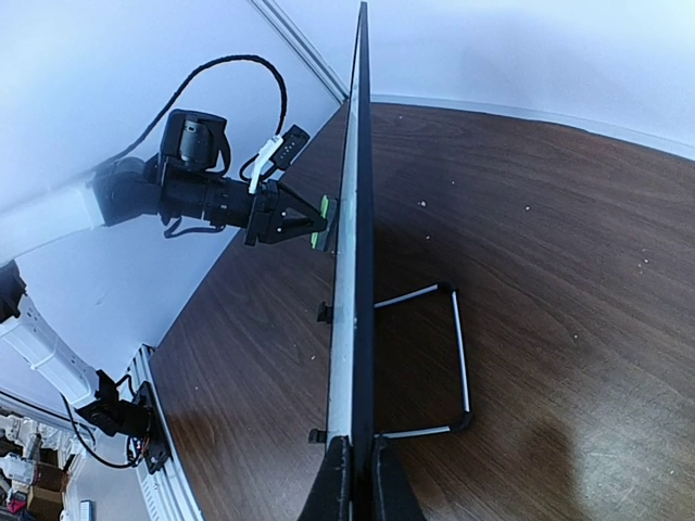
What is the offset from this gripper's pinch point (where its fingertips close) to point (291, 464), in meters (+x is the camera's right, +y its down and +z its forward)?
(-0.073, 0.184, 0.286)

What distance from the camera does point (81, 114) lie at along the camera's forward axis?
1.648ft

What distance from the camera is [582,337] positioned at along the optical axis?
27.8 centimetres

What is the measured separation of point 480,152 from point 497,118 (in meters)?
0.070

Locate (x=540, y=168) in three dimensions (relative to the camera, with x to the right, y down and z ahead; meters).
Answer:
(0.223, -0.107, 0.391)

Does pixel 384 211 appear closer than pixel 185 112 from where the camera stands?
No

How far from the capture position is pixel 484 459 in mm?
274

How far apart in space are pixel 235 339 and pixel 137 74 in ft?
1.681

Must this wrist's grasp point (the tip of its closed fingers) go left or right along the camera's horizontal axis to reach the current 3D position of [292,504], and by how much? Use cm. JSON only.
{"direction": "left", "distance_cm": 6.9}

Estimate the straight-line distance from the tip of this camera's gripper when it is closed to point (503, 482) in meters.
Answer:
0.246

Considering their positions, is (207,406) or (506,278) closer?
(506,278)

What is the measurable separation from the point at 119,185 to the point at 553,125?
53.1cm

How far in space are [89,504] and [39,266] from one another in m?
0.546

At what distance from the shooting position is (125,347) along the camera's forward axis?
71.2 centimetres

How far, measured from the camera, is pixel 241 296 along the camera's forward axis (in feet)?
1.963

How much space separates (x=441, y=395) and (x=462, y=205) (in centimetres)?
22.5

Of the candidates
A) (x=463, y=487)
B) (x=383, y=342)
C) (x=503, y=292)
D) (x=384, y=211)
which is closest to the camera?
(x=463, y=487)

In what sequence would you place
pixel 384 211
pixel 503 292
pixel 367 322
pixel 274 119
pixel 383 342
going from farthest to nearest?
1. pixel 274 119
2. pixel 384 211
3. pixel 383 342
4. pixel 503 292
5. pixel 367 322

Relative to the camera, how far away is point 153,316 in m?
0.734

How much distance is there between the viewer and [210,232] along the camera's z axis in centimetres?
74.7

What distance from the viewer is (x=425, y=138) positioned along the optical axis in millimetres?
535

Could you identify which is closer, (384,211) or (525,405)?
(525,405)

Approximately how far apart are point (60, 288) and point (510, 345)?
0.785 meters

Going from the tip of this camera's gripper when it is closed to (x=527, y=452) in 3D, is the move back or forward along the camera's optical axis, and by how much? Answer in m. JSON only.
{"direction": "forward", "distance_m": 0.165}

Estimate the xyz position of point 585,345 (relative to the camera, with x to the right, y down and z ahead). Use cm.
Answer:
(20.5, 7.7, 27.3)

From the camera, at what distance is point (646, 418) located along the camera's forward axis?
210mm

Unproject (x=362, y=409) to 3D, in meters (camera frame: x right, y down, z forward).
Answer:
(0.002, 0.039, 0.090)
